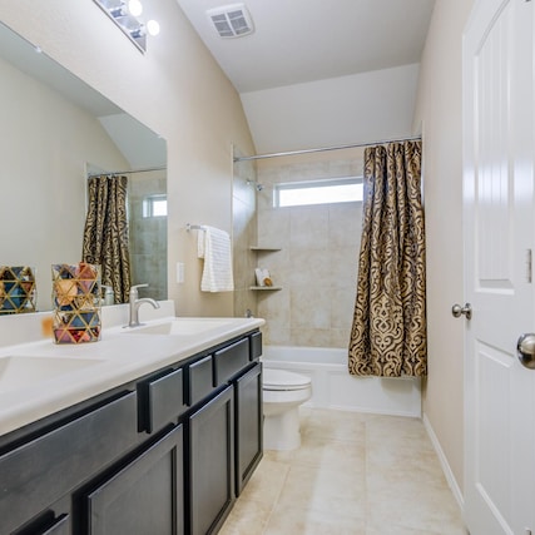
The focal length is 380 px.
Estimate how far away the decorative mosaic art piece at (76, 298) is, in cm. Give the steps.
Endpoints: (79, 263), (80, 343)
True size ≈ 25.7 cm
Size in the image = √((80 - 79)² + (343 - 263)²) = 80 px
Distance from the camera = focal length × true size / size in the image = 380 × 25.7 / 80 = 122.1 cm
